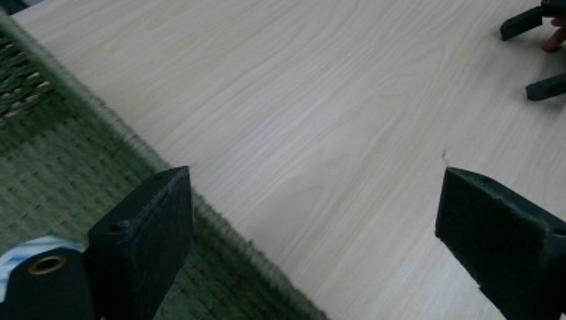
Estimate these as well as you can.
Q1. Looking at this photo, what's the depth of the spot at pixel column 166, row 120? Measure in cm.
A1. ~29.4 cm.

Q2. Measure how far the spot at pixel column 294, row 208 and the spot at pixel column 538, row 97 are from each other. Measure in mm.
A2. ~283 mm.

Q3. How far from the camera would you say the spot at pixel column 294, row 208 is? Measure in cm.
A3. ~26.1 cm.

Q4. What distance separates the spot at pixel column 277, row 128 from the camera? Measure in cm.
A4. ~29.8 cm.

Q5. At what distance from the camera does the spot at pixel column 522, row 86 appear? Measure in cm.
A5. ~34.9 cm.

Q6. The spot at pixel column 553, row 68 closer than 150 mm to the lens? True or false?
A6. False.

